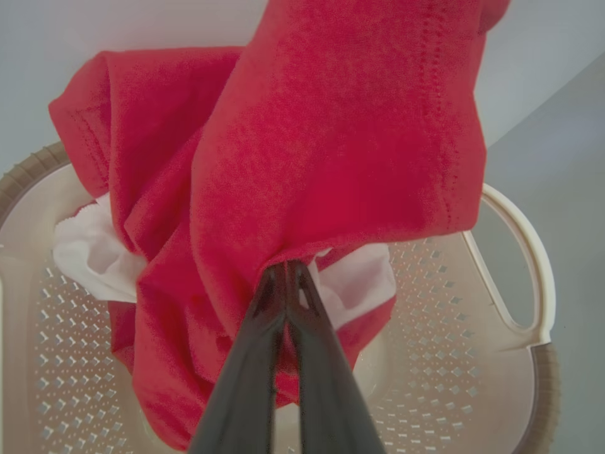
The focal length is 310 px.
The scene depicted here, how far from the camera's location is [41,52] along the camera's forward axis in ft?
0.41

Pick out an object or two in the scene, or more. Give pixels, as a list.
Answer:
- red cloth (324,125)

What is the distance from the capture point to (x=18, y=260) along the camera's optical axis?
159mm

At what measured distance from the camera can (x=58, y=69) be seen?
0.14 m

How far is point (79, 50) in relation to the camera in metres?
0.13

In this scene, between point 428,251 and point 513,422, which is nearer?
point 513,422

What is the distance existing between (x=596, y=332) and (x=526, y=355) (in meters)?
0.32

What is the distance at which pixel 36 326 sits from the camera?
17.1 centimetres

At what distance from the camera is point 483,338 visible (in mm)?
205

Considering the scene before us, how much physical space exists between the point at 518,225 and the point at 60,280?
27.6 centimetres

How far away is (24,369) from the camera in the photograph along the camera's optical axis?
0.16 meters

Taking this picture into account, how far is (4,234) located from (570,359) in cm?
53.4

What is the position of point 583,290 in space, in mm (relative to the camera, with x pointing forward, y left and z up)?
(409, -365, -82)

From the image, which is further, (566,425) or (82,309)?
(566,425)

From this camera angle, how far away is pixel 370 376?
281mm

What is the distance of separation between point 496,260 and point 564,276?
0.11 m

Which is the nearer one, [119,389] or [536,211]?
[119,389]

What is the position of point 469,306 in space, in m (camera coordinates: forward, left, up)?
(0.213, -0.112, -0.053)
